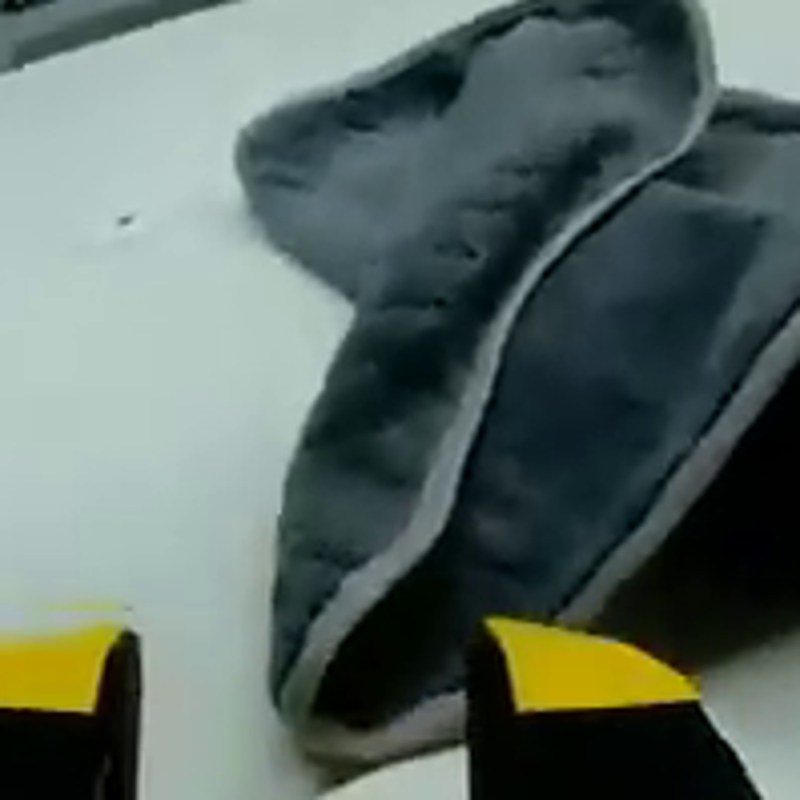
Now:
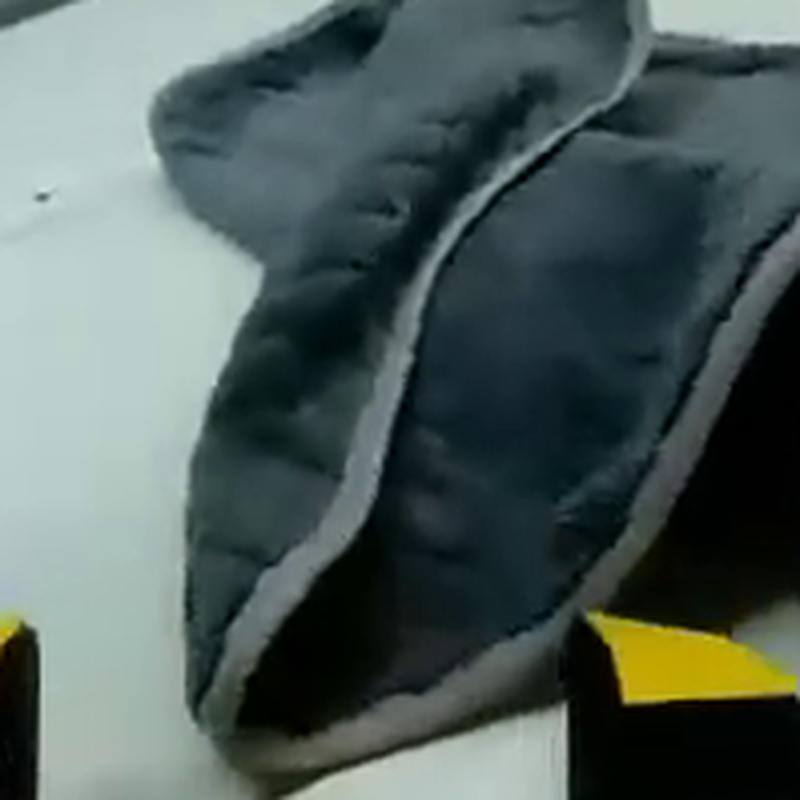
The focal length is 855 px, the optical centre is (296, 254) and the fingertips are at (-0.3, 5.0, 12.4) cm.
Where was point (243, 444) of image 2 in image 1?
[335, 464]
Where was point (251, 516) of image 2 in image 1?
[337, 528]
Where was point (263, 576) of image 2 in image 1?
[345, 580]
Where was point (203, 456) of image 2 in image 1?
[297, 474]
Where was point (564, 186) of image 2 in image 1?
[633, 235]
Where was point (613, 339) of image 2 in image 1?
[665, 378]
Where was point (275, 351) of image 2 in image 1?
[366, 379]
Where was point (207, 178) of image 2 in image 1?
[291, 211]
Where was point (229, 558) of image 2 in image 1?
[315, 564]
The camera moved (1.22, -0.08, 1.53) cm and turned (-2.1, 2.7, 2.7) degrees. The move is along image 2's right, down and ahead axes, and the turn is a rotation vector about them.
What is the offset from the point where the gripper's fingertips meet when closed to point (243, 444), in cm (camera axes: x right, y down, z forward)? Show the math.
Match in image 1: (335, 464)
Lens distortion: small
With the camera's turn undone = (335, 464) rotated by (2.1, -2.7, -2.7) degrees = (304, 430)
Parallax in x = 304 − 243 = 61 px
Pixels from centre = 304 − 296 = 8 px
Depth = (focal length × move right − pixels from centre × move ahead) / parallax = (855 × 1.22 − 8 × 1.53) / 61 = (1043.1 − 12.24) / 61 = 1030.86 / 61 = 16.9 cm
Right of the camera = (x − centre x) × depth / focal length = (243 − 296) × 16.9 / 855 = -1.0 cm
Down from the camera = (y − centre y) × depth / focal length = (444 − 254) × 16.9 / 855 = 3.8 cm
From the fingertips = (right, down, depth) − fingertips = (-1.0, 3.8, 16.9) − (-0.3, 5.0, 12.4) = (-0.7, -1.2, 4.5) cm
Between the fingers? no
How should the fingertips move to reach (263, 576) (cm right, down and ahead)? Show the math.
Match in image 1: (345, 580)
Lens distortion: too large to triangulate
Estimated depth ≈ 14.2 cm
Right of the camera ≈ -0.6 cm
Down from the camera ≈ 5.6 cm
From the fingertips = (right, down, depth) − fingertips = (-0.6, 5.6, 14.2) − (-0.3, 5.0, 12.4) = (-0.3, 0.6, 1.8) cm
Between the fingers? no
